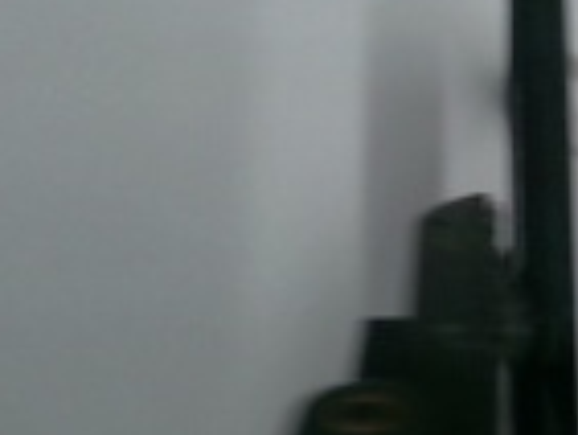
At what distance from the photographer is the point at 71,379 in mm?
125

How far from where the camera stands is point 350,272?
0.136m

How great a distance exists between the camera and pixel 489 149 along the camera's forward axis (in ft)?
0.479

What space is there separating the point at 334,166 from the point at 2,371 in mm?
55

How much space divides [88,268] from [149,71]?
0.109ft

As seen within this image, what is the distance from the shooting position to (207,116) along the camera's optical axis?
5.65 inches

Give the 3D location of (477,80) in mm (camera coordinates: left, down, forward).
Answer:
(-33, -24, 151)

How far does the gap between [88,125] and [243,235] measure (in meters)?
0.028

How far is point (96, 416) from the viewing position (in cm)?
12.4

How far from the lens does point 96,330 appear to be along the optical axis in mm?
128

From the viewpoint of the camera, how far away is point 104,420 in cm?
12.4

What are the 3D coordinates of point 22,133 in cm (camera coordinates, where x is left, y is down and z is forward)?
(3.7, -1.2, 13.8)

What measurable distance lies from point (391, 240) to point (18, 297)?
5.3cm

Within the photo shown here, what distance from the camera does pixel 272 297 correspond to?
0.437ft

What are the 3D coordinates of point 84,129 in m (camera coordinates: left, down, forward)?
(0.029, -0.013, 0.140)

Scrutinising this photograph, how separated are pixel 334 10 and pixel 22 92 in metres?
0.051

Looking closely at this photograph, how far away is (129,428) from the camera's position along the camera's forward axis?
0.405 ft

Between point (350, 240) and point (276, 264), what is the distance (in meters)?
0.012
